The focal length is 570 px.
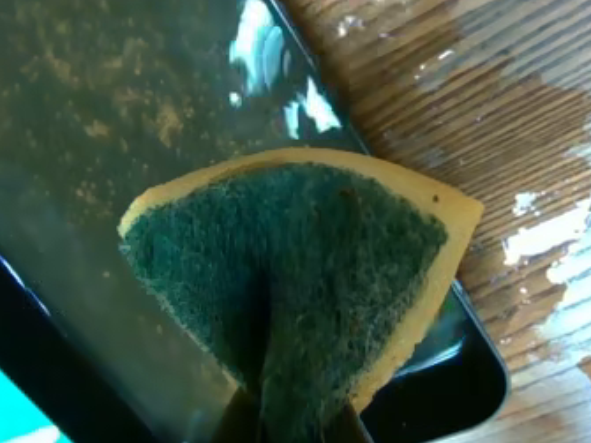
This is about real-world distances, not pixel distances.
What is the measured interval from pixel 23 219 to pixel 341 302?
0.695ft

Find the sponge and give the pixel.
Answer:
[293, 267]

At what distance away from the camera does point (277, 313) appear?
0.084 metres

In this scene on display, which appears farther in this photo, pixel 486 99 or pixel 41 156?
pixel 41 156

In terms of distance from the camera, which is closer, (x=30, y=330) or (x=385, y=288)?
(x=385, y=288)

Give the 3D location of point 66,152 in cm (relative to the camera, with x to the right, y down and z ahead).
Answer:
(-9.5, -2.8, 23.4)

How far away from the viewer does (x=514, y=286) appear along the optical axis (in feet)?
0.772

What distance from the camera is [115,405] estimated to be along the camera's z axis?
0.935 ft

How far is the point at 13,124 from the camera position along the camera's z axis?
231 millimetres

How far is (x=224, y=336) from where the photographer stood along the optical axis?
0.086m

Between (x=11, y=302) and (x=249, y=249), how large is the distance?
21.3 cm

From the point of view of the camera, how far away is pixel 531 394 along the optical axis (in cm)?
26.0

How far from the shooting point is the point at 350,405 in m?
0.082

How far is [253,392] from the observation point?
3.29 inches

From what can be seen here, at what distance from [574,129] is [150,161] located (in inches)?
6.29

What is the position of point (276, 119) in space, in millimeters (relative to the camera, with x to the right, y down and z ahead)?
(-7, -39, 215)

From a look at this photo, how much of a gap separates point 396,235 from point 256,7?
14.0 centimetres

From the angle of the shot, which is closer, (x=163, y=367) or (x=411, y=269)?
(x=411, y=269)
